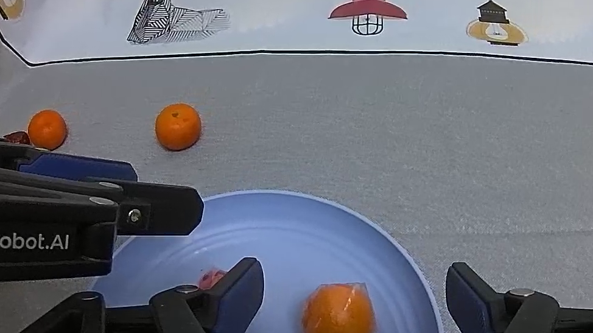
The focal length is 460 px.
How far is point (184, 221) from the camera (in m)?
0.17
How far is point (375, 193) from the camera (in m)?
0.32
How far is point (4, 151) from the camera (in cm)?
14.2
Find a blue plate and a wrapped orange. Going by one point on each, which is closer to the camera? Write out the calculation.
Blue plate: at (293, 218), depth ≈ 27.8 cm
Wrapped orange: at (338, 324), depth ≈ 21.1 cm
Depths: 21.1 < 27.8
Answer: wrapped orange
